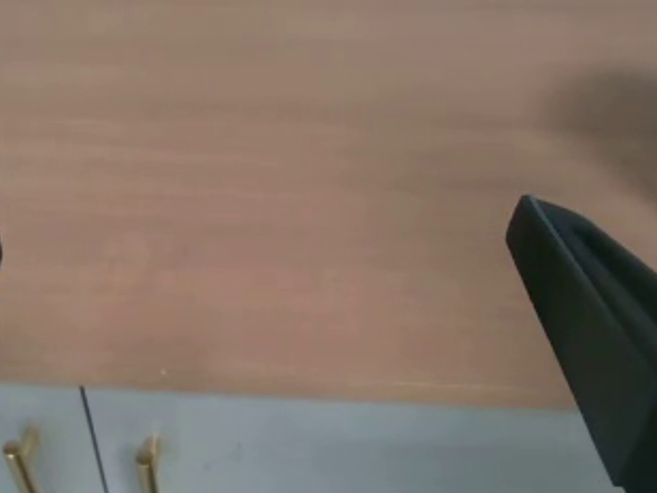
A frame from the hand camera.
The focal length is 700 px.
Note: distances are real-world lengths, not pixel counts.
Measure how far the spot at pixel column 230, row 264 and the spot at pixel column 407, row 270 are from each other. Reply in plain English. The vector from the spot at pixel column 230, row 264 to the spot at pixel column 407, row 270 has a length of 11.2 cm.
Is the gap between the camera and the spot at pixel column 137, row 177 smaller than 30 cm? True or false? false
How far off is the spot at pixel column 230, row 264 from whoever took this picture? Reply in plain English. The spot at pixel column 230, row 264 lies at roughly 43.8 cm from the camera.
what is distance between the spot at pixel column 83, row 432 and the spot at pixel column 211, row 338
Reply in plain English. As the crow flies, the spot at pixel column 83, row 432 to the spot at pixel column 211, row 338 is 11.0 cm.
